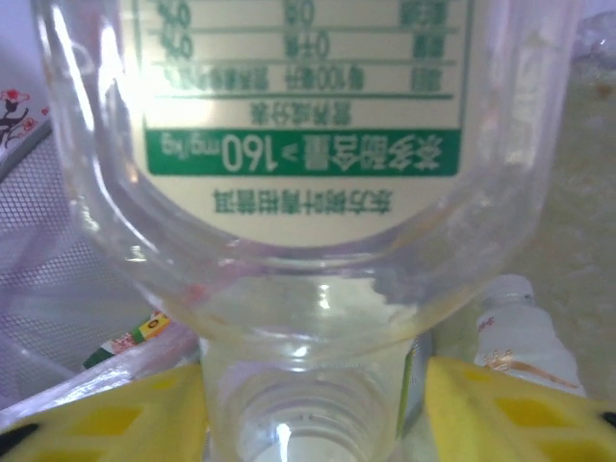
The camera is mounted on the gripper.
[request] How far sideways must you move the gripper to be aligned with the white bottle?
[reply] 14.4 cm to the right or so.
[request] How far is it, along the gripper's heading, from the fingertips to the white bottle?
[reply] About 13.1 cm.
